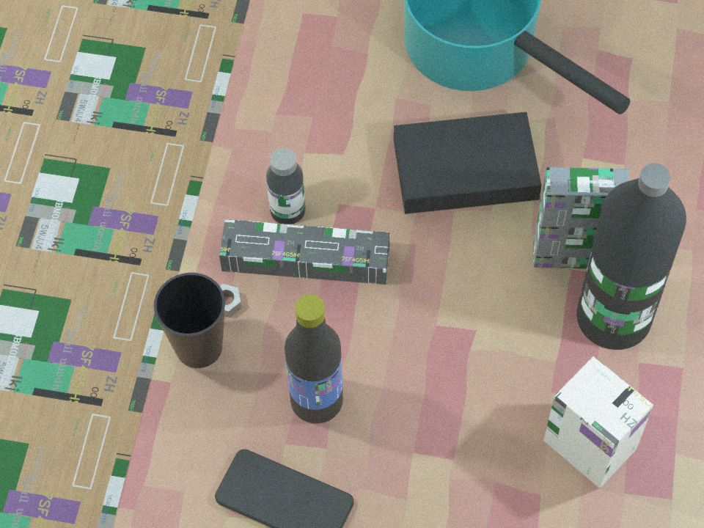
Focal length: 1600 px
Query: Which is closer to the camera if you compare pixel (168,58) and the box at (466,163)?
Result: The box at (466,163).
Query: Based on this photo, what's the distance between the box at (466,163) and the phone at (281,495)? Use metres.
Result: 0.47m.
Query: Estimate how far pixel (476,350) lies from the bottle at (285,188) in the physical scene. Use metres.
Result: 0.29m.
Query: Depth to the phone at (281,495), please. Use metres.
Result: 1.76m.
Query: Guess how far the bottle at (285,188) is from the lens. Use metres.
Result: 1.86m.
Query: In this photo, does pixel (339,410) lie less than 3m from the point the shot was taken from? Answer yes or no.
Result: Yes.
